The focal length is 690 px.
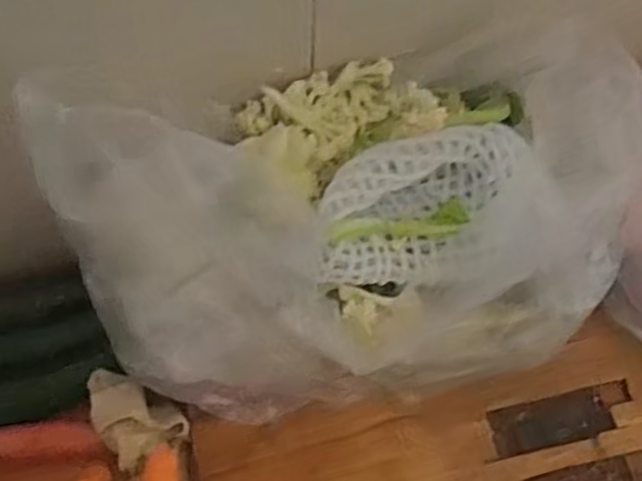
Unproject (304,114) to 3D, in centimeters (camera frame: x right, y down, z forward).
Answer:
(-1.3, -9.6, 53.3)

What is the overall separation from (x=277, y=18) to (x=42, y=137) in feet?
1.327

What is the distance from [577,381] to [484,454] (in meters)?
0.109

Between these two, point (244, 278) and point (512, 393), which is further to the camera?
point (512, 393)

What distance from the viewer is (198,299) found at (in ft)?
1.604

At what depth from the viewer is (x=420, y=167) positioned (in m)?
0.501

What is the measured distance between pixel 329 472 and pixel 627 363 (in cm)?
28.7

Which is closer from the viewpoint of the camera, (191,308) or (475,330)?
(191,308)

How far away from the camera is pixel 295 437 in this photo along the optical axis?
1.889 feet

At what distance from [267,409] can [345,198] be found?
0.200 m

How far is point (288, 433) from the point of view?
57.7cm

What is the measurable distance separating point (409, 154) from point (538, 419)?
26.7 centimetres

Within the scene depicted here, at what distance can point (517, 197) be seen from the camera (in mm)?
528

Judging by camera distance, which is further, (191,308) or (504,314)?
(504,314)

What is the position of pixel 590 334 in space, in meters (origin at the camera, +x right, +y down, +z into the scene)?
(0.244, 0.086, 0.625)

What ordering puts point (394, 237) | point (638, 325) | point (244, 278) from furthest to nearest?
point (638, 325) → point (394, 237) → point (244, 278)

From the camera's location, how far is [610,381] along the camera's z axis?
0.610 m

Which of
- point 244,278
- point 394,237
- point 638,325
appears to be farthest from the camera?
point 638,325

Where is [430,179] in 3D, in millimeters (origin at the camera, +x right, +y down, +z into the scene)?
(87, -49, 554)

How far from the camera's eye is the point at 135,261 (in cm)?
48.4

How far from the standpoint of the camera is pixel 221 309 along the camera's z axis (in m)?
0.489

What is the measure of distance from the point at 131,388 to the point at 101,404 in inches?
1.11

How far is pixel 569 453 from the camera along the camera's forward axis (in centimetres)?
58.2
